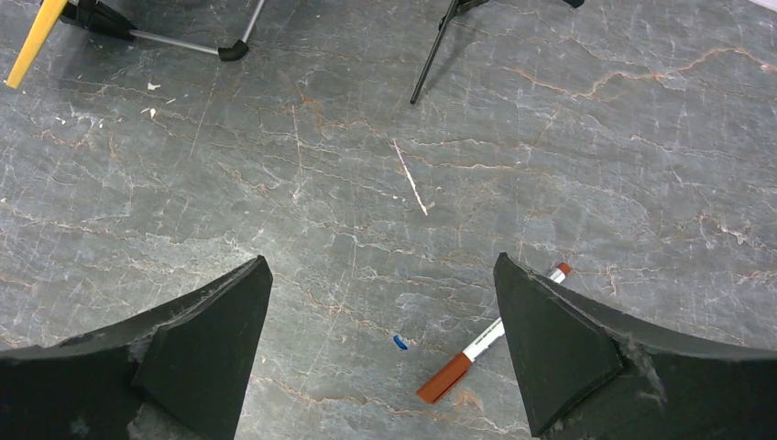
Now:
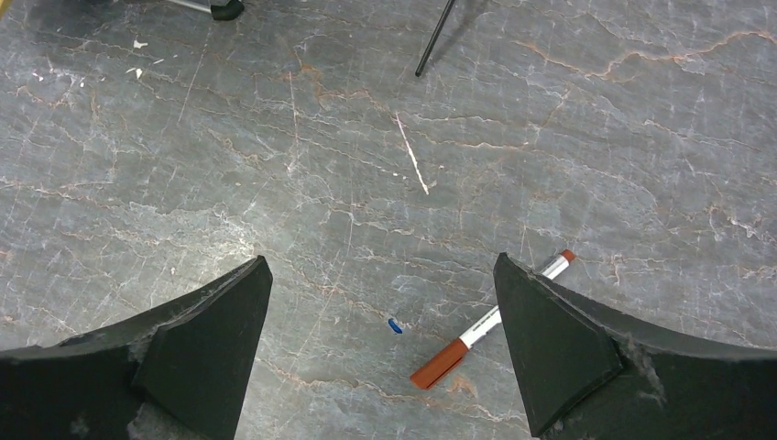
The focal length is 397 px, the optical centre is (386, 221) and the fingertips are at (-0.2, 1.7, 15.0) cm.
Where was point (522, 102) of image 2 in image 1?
[513, 123]
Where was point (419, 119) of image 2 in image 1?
[415, 144]
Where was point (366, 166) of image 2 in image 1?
[366, 190]
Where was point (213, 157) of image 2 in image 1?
[222, 187]
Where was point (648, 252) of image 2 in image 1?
[642, 262]
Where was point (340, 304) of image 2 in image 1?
[346, 323]
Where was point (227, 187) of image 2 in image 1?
[237, 215]
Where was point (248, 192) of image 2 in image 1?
[256, 219]
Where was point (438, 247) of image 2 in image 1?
[439, 264]
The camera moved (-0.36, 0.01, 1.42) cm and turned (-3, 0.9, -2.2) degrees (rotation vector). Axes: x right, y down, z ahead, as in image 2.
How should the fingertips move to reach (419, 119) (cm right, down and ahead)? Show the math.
Same point in image 1: (415, 144)
Lens distortion: small
With the camera's turn undone = (415, 144) rotated by (3, -0.9, 2.2) degrees = (412, 123)
Disparity in x = 412 - 419 = -7 px, too small to triangulate
Depth ~ 30.3 cm
Right of the camera = (x - centre x) * depth / focal length = (419 - 386) * 30.3 / 397 = 2.5 cm
Down from the camera = (y - centre y) * depth / focal length = (119 - 221) * 30.3 / 397 = -7.8 cm
From the fingertips = (right, down, depth) - fingertips = (2.5, -7.8, 30.3) - (-0.2, 1.7, 15.0) = (2.7, -9.5, 15.3) cm
Between the fingers? no
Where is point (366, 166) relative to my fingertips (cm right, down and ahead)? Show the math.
Same point in image 1: (366, 190)
Lens distortion: small
With the camera's turn undone = (366, 190) rotated by (3, -0.9, 2.2) degrees = (361, 168)
Disparity in x = 361 - 366 = -5 px, too small to triangulate
Depth ~ 29.3 cm
Right of the camera = (x - centre x) * depth / focal length = (366 - 386) * 29.3 / 397 = -1.5 cm
Down from the camera = (y - centre y) * depth / focal length = (166 - 221) * 29.3 / 397 = -4.1 cm
From the fingertips = (right, down, depth) - fingertips = (-1.5, -4.1, 29.3) - (-0.2, 1.7, 15.0) = (-1.3, -5.8, 14.3) cm
Between the fingers? no
